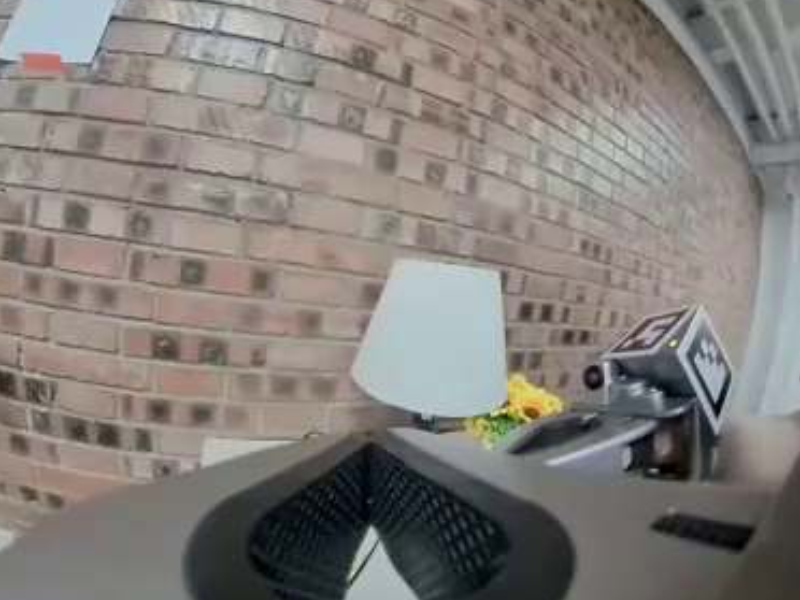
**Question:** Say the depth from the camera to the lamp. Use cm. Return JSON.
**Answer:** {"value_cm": 35.6}

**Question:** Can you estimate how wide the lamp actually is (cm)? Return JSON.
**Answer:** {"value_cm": 17.5}

